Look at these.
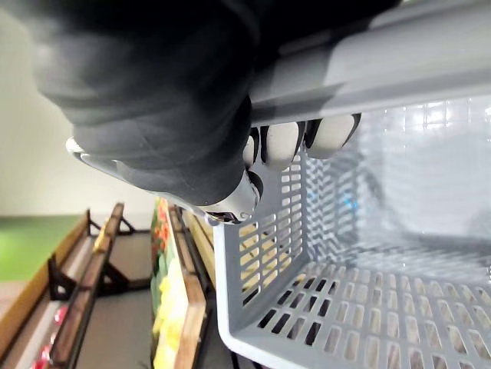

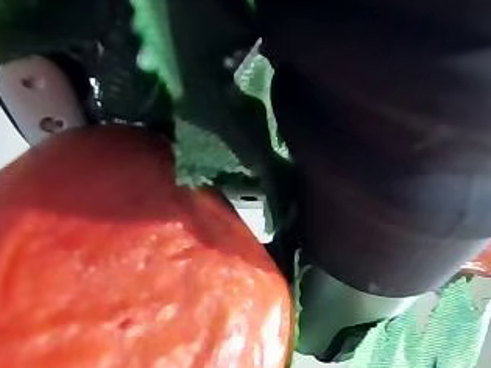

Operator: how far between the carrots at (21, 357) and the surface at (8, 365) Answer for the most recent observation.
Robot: ~0.2 cm
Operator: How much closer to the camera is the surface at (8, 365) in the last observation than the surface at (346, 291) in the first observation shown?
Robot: 21.1 cm
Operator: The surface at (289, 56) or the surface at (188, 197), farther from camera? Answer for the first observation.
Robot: The surface at (188, 197)
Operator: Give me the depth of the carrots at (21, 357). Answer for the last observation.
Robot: ~6.8 cm
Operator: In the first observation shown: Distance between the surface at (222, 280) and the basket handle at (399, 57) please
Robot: ~21.9 cm
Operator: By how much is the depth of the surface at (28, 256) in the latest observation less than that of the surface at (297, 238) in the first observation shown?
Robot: 24.7 cm
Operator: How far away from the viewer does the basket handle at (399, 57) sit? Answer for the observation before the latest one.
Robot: ~5.0 cm
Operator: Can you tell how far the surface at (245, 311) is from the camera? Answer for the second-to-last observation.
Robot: ~24.3 cm
